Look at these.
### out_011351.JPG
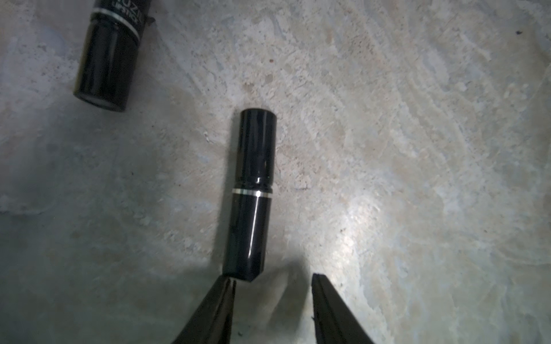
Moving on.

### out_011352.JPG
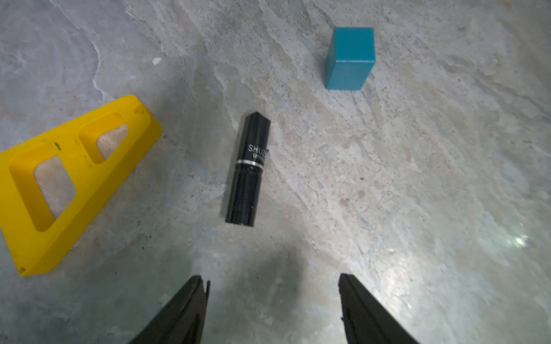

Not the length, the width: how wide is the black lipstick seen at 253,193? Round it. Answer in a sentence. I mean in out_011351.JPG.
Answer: Edge to edge, the black lipstick seen at 253,193 spans 2 cm.
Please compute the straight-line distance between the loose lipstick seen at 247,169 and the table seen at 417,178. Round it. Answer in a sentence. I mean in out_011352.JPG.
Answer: The real-world distance between the loose lipstick seen at 247,169 and the table seen at 417,178 is approximately 13 cm.
